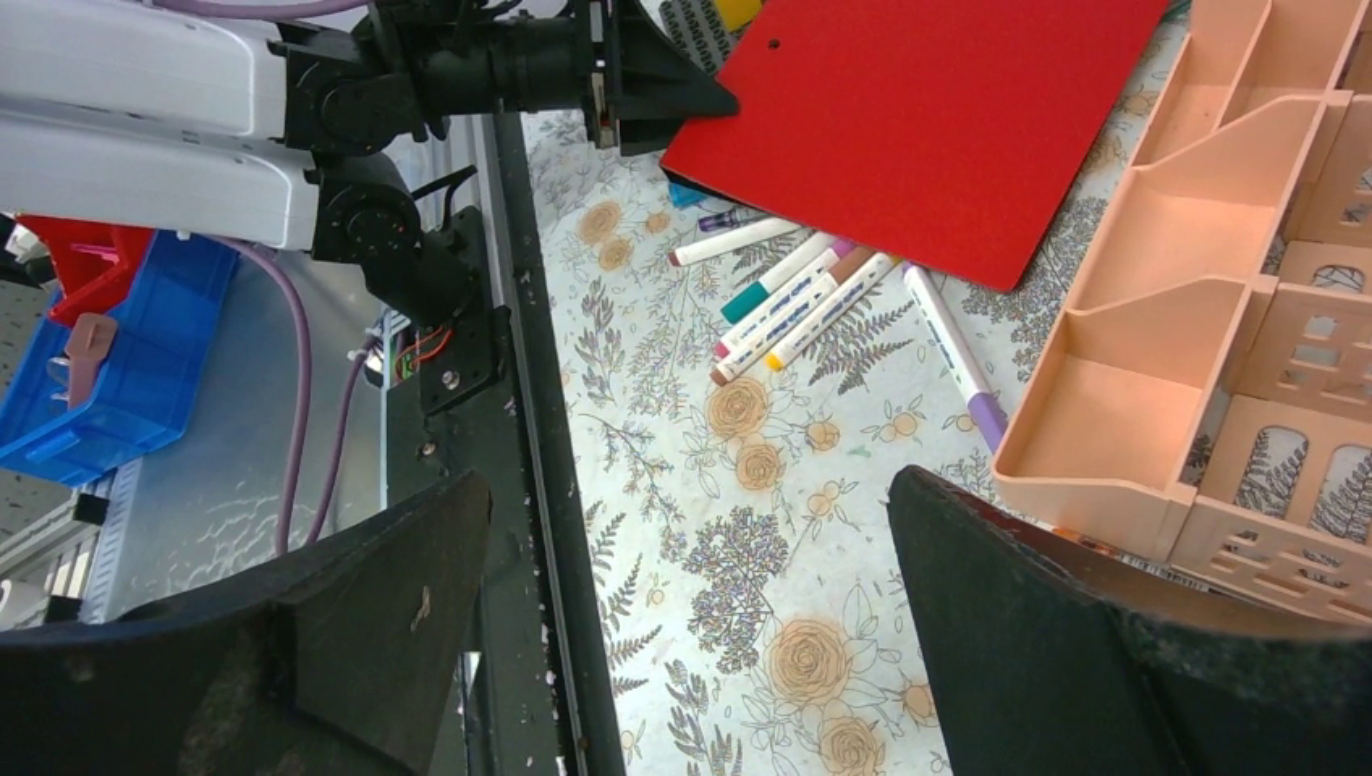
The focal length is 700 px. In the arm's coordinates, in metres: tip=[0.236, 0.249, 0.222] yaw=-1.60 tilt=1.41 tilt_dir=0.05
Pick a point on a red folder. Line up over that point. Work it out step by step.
Red folder: at (911, 130)
Spot straight below the gripper: (905, 644)
Offset right in the picture ≈ 0.052 m
Offset up in the picture ≈ 0.280 m
Picture right, in the arm's axes = (cos(yaw), sin(yaw)) = (cos(-1.60), sin(-1.60)) = (-0.029, -1.000)
Picture up, in the arm's axes = (-sin(yaw), cos(yaw)) = (1.000, -0.029)
Move = offset right × picture right + offset up × picture up = 0.052 × (-0.029, -1.000) + 0.280 × (1.000, -0.029) = (0.278, -0.060) m
Goal = tip + move = (0.236, 0.249) + (0.278, -0.060) = (0.514, 0.189) m
Length of the move = √(0.278² + (-0.060)²) = 0.284 m
Already lined up (within 0.02 m)? 0.284 ≥ 0.02, so no
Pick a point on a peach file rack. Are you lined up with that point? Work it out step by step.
Peach file rack: at (1188, 335)
Spot straight below the gripper: (905, 644)
Offset right in the picture ≈ 0.136 m
Offset up in the picture ≈ 0.099 m
Picture right, in the arm's axes = (cos(yaw), sin(yaw)) = (cos(-1.60), sin(-1.60)) = (-0.029, -1.000)
Picture up, in the arm's axes = (-sin(yaw), cos(yaw)) = (1.000, -0.029)
Move = offset right × picture right + offset up × picture up = 0.136 × (-0.029, -1.000) + 0.099 × (1.000, -0.029) = (0.095, -0.139) m
Goal = tip + move = (0.236, 0.249) + (0.095, -0.139) = (0.331, 0.110) m
Length of the move = √(0.095² + (-0.139)²) = 0.168 m
Lined up (within 0.02 m)? 0.168 ≥ 0.02, so no
